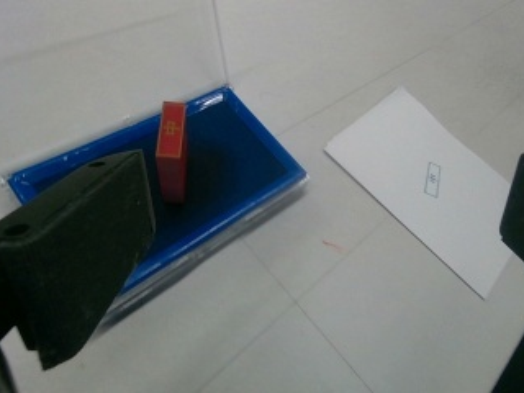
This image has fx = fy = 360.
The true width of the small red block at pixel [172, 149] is 0.012 m.
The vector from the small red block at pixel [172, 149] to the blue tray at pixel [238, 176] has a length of 0.054 m.
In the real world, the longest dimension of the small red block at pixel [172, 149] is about 0.050 m.
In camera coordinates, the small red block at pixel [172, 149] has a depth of 0.157 m.
